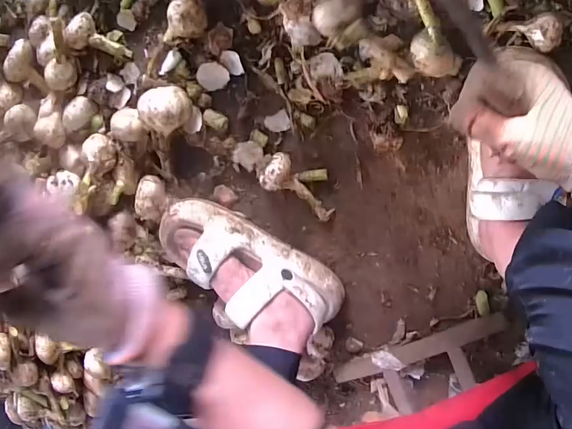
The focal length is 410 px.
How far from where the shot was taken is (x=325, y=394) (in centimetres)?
63.8

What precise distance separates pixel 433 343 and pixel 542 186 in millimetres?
306

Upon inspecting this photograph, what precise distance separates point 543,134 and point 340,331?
438 mm

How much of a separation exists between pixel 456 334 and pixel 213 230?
13.91 inches

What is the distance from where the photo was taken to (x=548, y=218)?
0.266 m

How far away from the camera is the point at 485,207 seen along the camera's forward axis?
34.7 cm

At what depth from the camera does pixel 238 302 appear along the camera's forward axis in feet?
1.544

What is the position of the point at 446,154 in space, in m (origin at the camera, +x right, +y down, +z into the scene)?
(0.179, -0.067, 0.425)

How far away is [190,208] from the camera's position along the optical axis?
0.474 meters

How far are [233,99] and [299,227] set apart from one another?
174mm

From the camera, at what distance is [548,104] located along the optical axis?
0.207 m

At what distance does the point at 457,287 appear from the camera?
1.632ft

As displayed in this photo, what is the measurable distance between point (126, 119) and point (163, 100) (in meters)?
0.073

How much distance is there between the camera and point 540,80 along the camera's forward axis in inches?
8.28

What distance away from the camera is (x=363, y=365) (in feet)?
1.883

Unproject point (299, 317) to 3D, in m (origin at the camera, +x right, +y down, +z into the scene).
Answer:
(0.011, 0.124, 0.483)

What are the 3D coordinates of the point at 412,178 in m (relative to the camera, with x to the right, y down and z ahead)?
(0.145, -0.041, 0.446)
